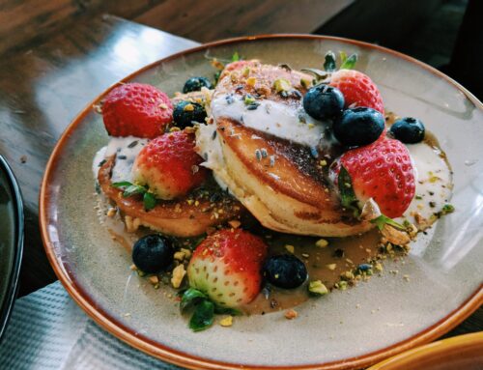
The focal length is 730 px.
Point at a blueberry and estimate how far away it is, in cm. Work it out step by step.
Position in the image: (358, 127)
Edges: (333, 132), (383, 120)
Size in the image = sqrt((383 - 333)**2 + (132 - 120)**2) = 51 px
True size ~ 1.8 cm
Distance = focal length * true size / size in the image = 730 * 1.8 / 51 = 25.8 cm
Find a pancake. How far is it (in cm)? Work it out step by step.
Position in the image: (274, 153)
Edges: (224, 73), (326, 236)
Size in the image = sqrt((326 - 224)**2 + (236 - 73)**2) = 192 px
True size ~ 7.0 cm
Distance = focal length * true size / size in the image = 730 * 7.0 / 192 = 26.6 cm
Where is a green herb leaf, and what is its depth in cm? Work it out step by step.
Position in the image: (347, 191)
Edges: (340, 166), (355, 216)
Size in the image = sqrt((355 - 340)**2 + (216 - 166)**2) = 52 px
True size ~ 1.8 cm
Distance = focal length * true size / size in the image = 730 * 1.8 / 52 = 25.3 cm
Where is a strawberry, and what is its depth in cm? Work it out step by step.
Position in the image: (381, 175)
Edges: (352, 149), (410, 202)
Size in the image = sqrt((410 - 352)**2 + (202 - 149)**2) = 79 px
True size ~ 2.7 cm
Distance = focal length * true size / size in the image = 730 * 2.7 / 79 = 24.9 cm
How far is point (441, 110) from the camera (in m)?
0.304
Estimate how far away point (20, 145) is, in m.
0.331
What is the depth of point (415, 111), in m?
0.310
